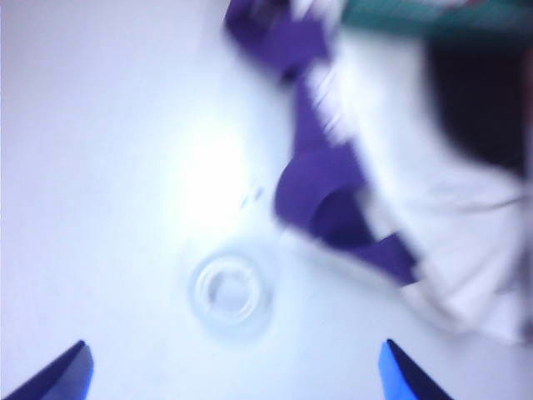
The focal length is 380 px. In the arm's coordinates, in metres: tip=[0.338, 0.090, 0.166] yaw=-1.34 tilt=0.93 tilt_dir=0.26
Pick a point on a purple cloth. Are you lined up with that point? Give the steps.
Purple cloth: at (321, 178)
Where the gripper would land if lowered vertically: (263, 347)
Gap right in the picture ≈ 0.030 m
Gap up in the picture ≈ 0.082 m
Picture right, in the arm's axes = (cos(yaw), sin(yaw)) = (cos(-1.34), sin(-1.34)) = (0.229, -0.973)
Picture up, in the arm's axes = (-sin(yaw), cos(yaw)) = (0.973, 0.229)
Move = gap right × picture right + gap up × picture up = 0.030 × (0.229, -0.973) + 0.082 × (0.973, 0.229) = (0.087, -0.010) m
Target = tip + move = (0.338, 0.090) + (0.087, -0.010) = (0.425, 0.080) m
Distance to move = √(0.087² + (-0.010)²) = 0.088 m
Lined up (within 0.02 m)? 0.088 ≥ 0.02, so no
